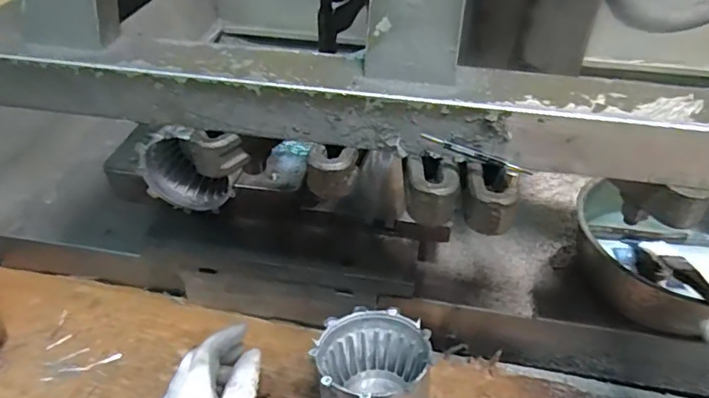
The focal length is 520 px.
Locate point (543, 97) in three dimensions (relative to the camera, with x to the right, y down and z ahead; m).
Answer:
(0.112, -0.060, 0.310)

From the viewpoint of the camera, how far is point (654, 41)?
1.05 m

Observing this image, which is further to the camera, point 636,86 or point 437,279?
point 437,279

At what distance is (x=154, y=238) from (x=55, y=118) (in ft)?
1.21

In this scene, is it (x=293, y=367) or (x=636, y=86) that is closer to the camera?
(x=636, y=86)

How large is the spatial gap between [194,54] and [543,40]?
603 millimetres

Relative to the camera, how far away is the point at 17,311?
59.3 cm

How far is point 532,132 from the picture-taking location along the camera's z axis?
0.30 m

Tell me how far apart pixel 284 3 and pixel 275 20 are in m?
0.06

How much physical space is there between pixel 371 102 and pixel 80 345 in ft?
1.45

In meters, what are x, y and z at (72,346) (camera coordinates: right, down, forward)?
(-0.299, 0.157, 0.553)

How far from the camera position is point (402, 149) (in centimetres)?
33.0

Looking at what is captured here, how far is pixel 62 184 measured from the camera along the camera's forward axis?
690 millimetres

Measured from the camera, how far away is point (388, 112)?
0.32 metres

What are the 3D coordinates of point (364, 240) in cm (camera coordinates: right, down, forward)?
(1.0, 4.3, 54.5)

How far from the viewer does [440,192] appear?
0.31m

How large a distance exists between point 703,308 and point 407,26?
34.8cm

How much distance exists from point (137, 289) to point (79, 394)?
0.14 metres

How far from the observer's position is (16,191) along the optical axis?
74.0 cm

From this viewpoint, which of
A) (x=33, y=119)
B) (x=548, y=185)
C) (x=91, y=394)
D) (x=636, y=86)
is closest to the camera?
(x=636, y=86)

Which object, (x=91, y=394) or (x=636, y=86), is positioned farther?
(x=91, y=394)

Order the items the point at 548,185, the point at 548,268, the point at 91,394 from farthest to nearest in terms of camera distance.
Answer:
1. the point at 548,185
2. the point at 548,268
3. the point at 91,394

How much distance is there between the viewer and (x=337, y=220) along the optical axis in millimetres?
545
